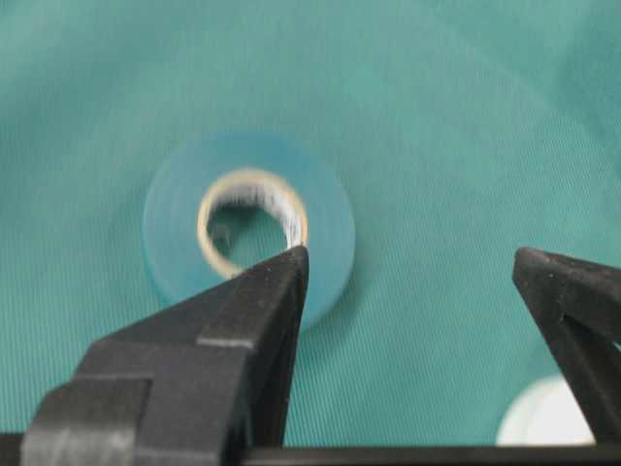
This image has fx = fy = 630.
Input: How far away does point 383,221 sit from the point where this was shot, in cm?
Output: about 24.1 centimetres
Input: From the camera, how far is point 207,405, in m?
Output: about 0.073 metres
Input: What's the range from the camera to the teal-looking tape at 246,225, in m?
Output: about 0.224 metres
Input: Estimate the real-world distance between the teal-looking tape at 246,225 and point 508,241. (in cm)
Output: about 10.6 centimetres
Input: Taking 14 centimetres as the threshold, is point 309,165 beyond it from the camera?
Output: yep
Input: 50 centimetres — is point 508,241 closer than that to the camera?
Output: yep
